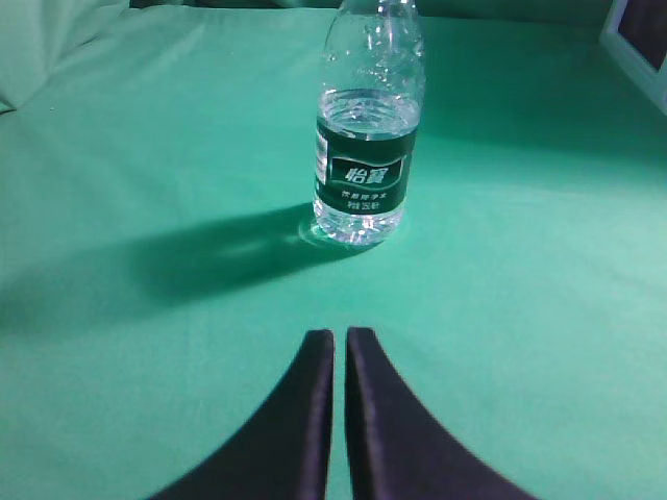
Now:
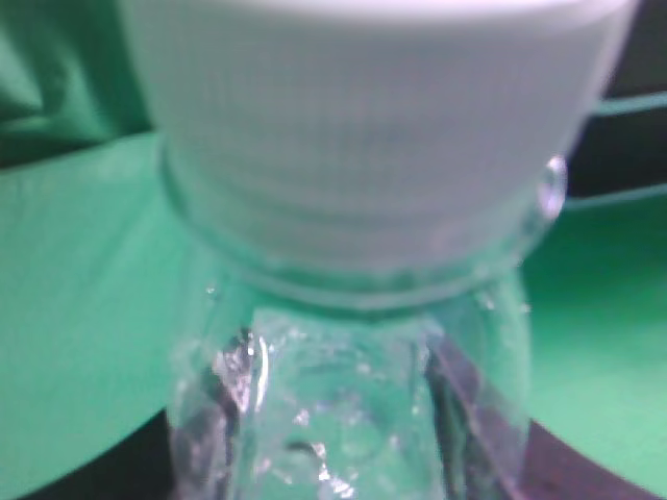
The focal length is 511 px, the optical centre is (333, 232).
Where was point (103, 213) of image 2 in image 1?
[283, 46]
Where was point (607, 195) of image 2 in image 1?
out of view
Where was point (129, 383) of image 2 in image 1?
[290, 132]
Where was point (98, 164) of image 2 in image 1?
[283, 19]
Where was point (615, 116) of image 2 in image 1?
out of view
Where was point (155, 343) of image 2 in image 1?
[312, 118]
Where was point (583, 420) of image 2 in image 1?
[654, 230]
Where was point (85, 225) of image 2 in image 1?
[268, 49]
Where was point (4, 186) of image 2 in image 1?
[210, 17]
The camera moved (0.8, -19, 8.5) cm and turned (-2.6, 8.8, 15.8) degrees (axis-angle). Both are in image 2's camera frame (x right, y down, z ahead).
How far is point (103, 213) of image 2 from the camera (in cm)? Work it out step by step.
In image 1: (283, 46)
Lens distortion: small
Corrected for the turn = (283, 46) rotated by (2.6, -8.8, -15.8) degrees = (146, 45)
Disparity in y = 45 - 213 = -168 px
Pixels from centre = 45 - 232 = -187 px
Depth = (focal length * move down - pixels from centre * move ahead) / disparity = (511 * (-19) - (-187) * 8.5) / (-168) = (-9709 - (-1589.5)) / (-168) = -8119.5 / (-168) = 48.3 cm
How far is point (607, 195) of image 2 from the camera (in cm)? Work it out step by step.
In image 1: out of view, so can't triangulate
Depth ~ 45.8 cm
